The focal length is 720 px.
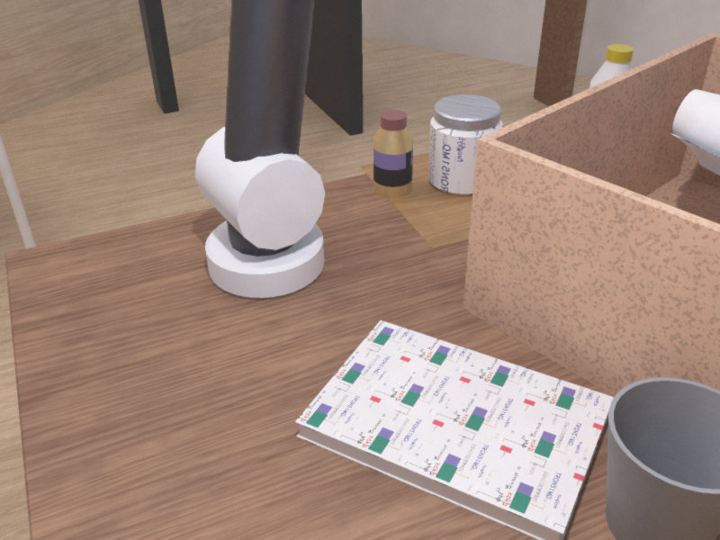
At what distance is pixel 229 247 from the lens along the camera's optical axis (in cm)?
69.9

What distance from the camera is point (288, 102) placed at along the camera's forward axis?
61.5 centimetres

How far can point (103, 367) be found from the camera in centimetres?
61.1

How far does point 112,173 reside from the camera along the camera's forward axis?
2.63m

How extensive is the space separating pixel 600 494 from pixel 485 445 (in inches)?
3.30

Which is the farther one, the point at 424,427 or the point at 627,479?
the point at 424,427

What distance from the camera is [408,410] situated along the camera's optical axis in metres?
0.54

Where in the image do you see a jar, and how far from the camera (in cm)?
[459, 139], 80.4 cm

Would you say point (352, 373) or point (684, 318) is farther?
point (352, 373)

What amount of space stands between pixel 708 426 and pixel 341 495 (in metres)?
0.24

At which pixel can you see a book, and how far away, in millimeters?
(462, 427), 527 millimeters

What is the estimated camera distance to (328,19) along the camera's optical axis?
277.2cm

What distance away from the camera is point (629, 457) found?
0.41 m

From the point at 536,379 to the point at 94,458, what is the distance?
0.34 metres

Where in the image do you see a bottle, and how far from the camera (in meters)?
(392, 156), 0.815 meters

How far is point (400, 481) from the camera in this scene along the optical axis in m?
0.51

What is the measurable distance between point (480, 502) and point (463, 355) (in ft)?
0.46

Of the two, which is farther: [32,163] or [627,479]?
[32,163]

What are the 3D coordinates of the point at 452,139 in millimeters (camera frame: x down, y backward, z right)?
(-145, -807, 103)

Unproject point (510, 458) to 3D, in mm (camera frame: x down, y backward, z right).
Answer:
(131, -503, 105)
